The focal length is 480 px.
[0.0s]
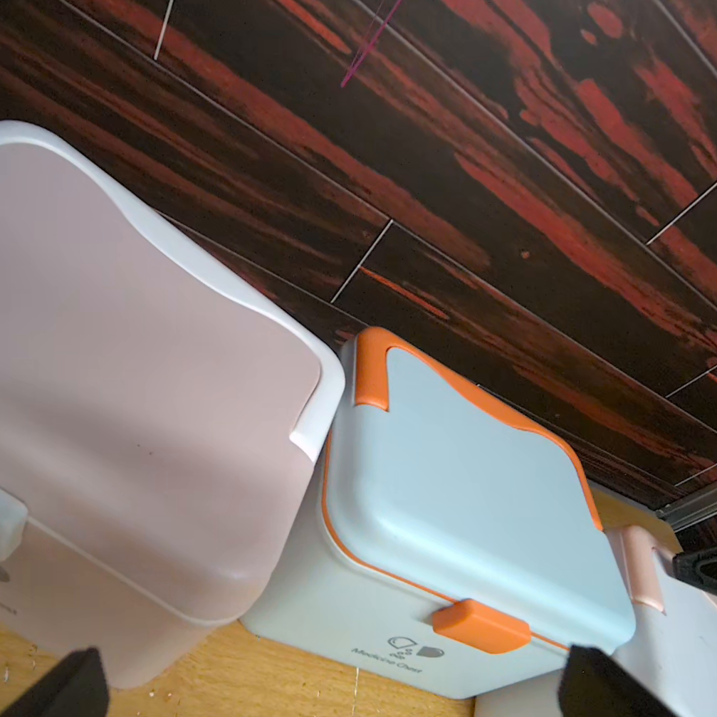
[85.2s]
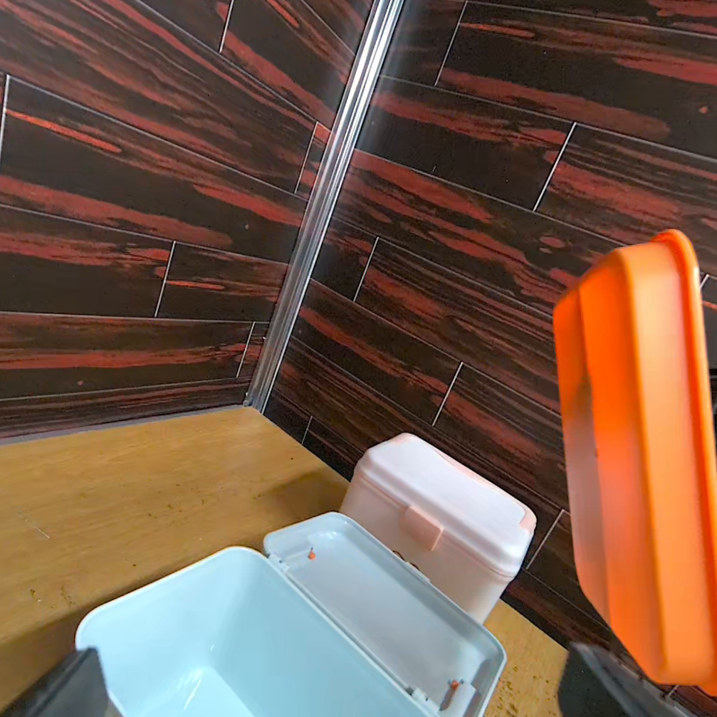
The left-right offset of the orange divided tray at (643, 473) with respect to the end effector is 154 millimetres right.
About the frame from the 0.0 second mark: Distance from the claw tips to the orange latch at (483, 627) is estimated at 186 millimetres.
